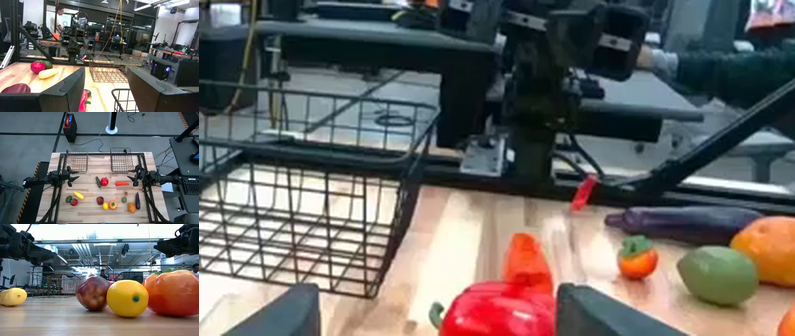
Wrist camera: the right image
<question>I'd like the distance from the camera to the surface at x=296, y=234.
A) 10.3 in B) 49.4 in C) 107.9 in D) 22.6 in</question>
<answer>D</answer>
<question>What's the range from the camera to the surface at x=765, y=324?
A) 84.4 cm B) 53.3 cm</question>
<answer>B</answer>
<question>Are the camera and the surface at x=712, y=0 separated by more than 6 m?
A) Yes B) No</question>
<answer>B</answer>
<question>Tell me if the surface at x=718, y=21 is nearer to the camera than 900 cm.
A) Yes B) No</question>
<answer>A</answer>
